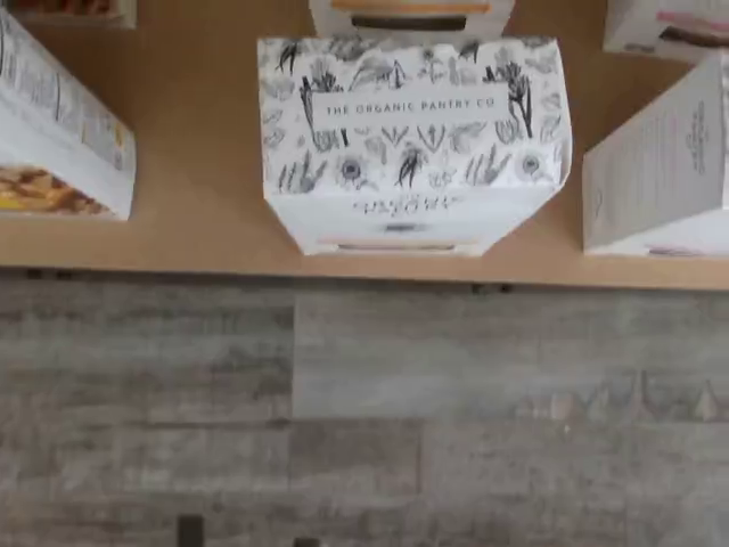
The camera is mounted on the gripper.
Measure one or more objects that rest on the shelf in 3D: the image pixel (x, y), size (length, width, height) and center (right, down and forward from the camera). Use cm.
1. white food box: [369, 146], [12.2, 6.8, 19.3], [1.9, -4.9, 36.1] cm

